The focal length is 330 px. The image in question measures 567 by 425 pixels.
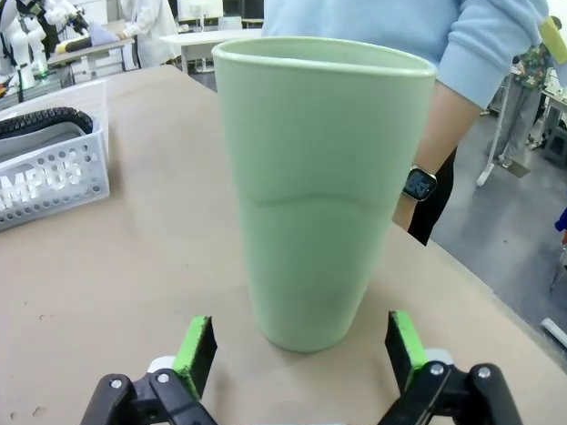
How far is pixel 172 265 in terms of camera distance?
0.239 m

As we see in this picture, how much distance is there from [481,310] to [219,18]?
17.073 feet

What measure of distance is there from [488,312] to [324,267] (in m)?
0.159

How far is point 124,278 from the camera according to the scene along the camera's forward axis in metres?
0.225

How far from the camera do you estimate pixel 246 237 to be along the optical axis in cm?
15.0

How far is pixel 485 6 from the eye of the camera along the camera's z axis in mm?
259

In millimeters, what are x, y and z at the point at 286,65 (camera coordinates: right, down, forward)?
(1, -41, 86)

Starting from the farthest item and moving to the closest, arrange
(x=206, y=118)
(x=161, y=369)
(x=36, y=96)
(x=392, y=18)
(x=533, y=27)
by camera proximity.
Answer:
(x=36, y=96) > (x=206, y=118) > (x=392, y=18) > (x=533, y=27) > (x=161, y=369)

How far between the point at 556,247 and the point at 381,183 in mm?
2227

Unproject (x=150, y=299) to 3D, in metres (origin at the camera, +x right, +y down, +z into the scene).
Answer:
(-0.093, 0.061, 0.210)

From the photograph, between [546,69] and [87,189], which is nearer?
[87,189]

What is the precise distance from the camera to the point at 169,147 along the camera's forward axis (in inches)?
16.21

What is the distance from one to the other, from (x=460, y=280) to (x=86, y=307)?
0.283 meters

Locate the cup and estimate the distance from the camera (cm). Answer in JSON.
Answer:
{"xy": [321, 186], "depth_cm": 11.0}

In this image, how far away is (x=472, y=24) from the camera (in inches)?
10.67

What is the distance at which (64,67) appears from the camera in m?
1.911

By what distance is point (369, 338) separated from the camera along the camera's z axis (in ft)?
0.621

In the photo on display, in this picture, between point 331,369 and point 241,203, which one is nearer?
point 241,203
